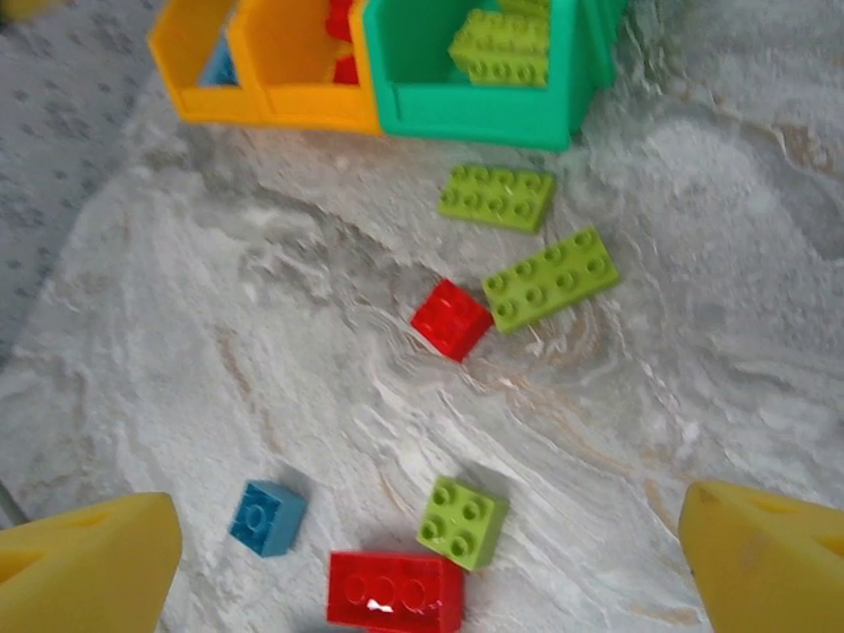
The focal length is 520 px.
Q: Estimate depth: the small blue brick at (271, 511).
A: 289 mm
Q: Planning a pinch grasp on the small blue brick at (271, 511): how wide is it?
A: 37 mm
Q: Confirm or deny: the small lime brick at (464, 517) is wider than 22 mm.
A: yes
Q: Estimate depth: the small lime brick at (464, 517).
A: 228 mm
